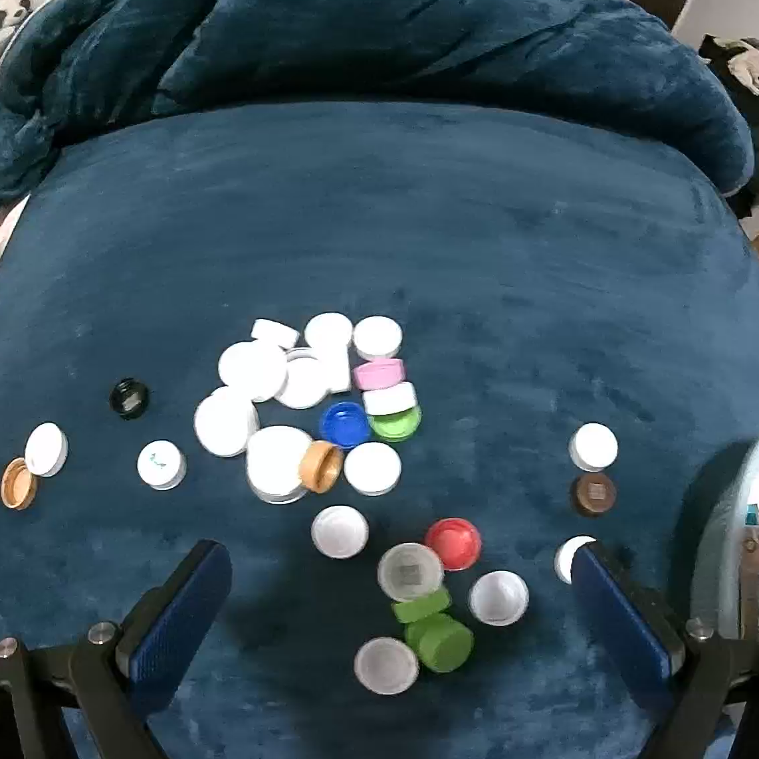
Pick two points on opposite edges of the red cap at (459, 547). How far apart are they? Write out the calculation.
Real size: about 3.1 cm
Opposite edges: (438, 521), (473, 564)
Apparent size = sqrt((473 - 438)^2 + (564 - 521)^2) = 55 px
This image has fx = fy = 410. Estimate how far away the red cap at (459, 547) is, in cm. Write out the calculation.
Depth = focal length * real size / apparent size = 410 * 3.1 / 55 = 23.1 cm
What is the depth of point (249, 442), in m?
0.22
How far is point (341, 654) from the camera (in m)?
0.20
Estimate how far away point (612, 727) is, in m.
0.18
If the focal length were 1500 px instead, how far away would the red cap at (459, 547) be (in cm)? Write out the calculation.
Depth = focal length * real size / apparent size = 1500 * 3.1 / 55 = 84.5 cm
